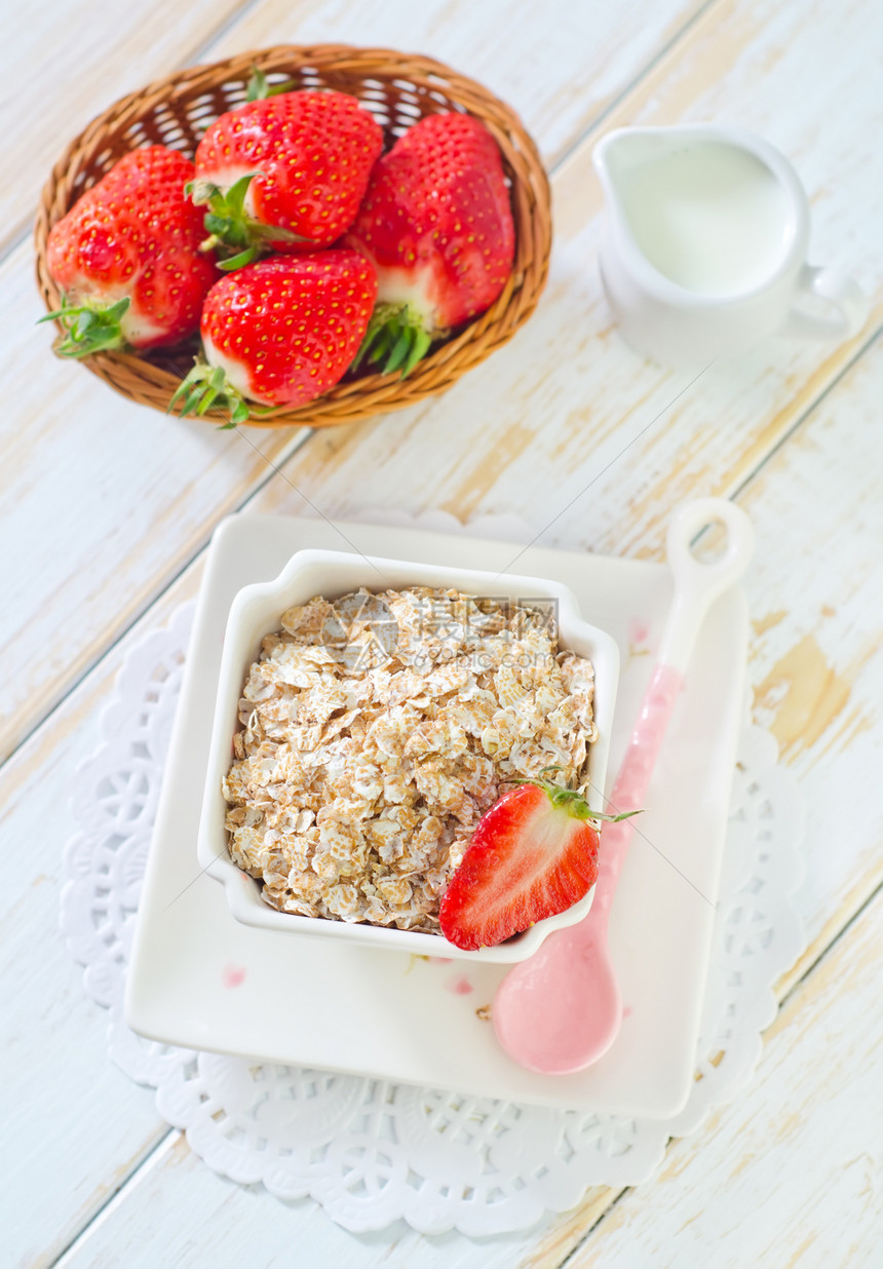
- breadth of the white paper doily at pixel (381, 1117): 194 mm
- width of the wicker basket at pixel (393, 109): 134 mm
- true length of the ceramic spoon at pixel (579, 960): 155 mm
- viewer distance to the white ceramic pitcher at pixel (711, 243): 413 mm
